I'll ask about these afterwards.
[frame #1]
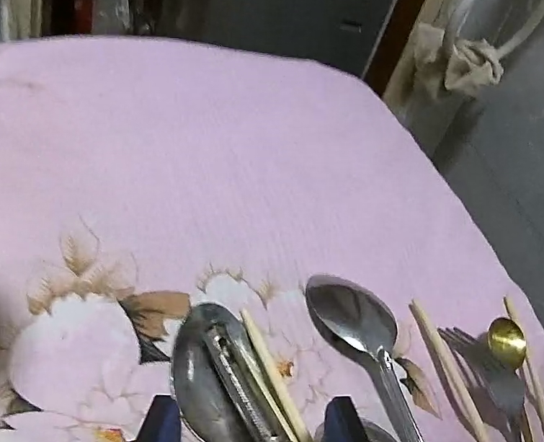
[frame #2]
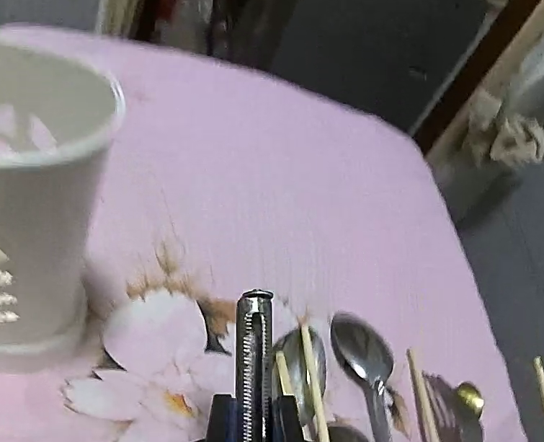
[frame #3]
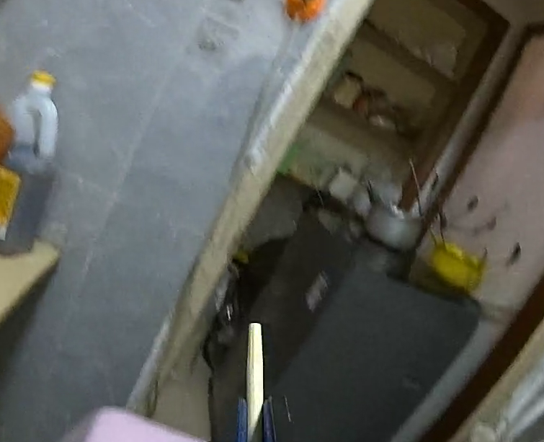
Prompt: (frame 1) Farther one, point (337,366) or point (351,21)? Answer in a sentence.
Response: Of the pair point (337,366) and point (351,21), the one farther out is point (351,21).

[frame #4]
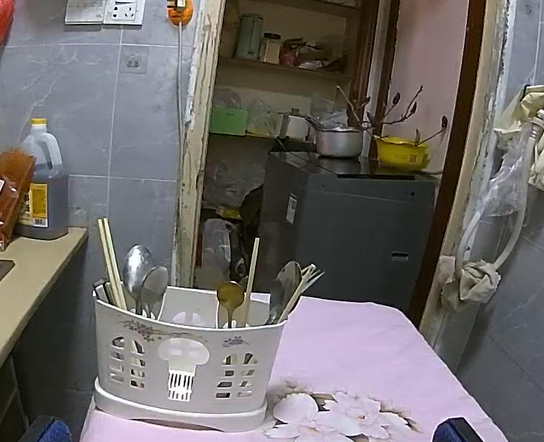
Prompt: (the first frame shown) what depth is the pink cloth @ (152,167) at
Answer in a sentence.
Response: In camera coordinates, the pink cloth @ (152,167) has a depth of 23.7 cm.

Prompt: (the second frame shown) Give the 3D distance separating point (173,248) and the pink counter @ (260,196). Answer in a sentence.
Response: In the real scene, point (173,248) and the pink counter @ (260,196) are separated by 8.4 cm, point to point.

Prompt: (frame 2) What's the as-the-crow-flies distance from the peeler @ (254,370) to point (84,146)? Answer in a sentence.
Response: The segment joining the peeler @ (254,370) and point (84,146) has a length of 7.4 cm.

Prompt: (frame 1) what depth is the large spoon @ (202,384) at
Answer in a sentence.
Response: The distance between the lens and the large spoon @ (202,384) is 15.2 cm.

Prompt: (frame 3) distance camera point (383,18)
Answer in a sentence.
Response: The image puts point (383,18) at a depth of 187.5 cm.

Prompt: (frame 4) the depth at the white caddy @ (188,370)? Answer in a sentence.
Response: The distance between the camera and the white caddy @ (188,370) comes out to 39.7 cm.

